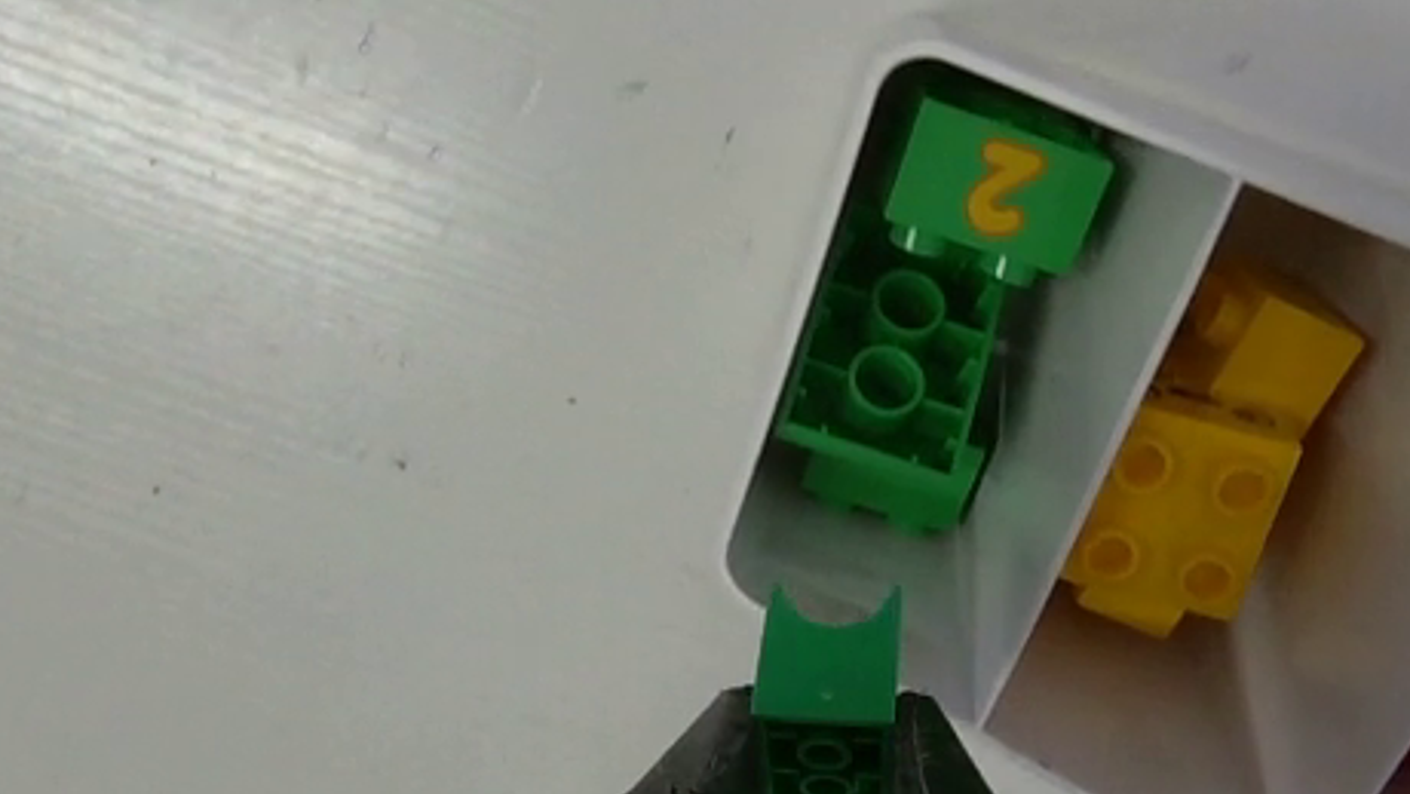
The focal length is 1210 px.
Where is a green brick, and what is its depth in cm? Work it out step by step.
Location: (1000, 188)
Endpoints: (902, 156), (1096, 216)
Span in pixels = sqrt((1096 - 902)^2 + (216 - 156)^2) = 203 px
Actual span ≈ 3.2 cm
Distance = focal length * actual span / span in pixels = 1210 * 3.2 / 203 = 19.1 cm
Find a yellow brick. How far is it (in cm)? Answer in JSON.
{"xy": [1184, 513], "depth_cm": 18.8}
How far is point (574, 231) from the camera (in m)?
0.246
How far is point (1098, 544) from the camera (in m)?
0.188
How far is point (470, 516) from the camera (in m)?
0.277
